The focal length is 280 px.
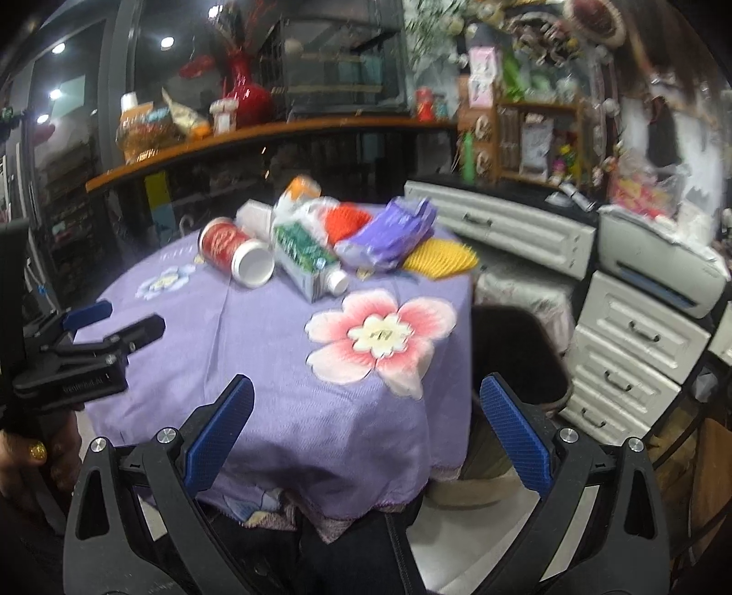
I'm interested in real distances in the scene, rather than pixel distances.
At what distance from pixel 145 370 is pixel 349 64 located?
1.66m

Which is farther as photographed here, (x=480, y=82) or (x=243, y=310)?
(x=480, y=82)

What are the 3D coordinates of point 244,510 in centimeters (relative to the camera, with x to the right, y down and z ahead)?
(-13.0, 22.7, 21.1)

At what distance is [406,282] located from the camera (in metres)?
0.36

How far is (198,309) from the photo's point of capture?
0.34m

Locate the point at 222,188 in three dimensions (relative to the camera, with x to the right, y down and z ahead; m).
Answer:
(-1.034, -0.765, 1.714)

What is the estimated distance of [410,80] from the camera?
1.22 meters

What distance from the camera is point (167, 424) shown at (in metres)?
0.18

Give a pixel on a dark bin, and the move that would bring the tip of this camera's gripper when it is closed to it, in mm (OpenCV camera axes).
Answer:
(517, 353), offset (359, 101, 466)

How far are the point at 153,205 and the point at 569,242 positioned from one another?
1.85 m

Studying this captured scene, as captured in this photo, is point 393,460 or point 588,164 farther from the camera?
point 588,164

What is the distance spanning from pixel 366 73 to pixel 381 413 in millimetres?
1759

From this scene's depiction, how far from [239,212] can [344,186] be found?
4.851ft

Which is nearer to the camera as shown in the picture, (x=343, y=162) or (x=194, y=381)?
(x=194, y=381)

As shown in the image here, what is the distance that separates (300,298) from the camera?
349 mm

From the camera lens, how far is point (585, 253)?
58.5 cm

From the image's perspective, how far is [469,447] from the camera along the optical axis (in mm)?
448

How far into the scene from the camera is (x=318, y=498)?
215 mm
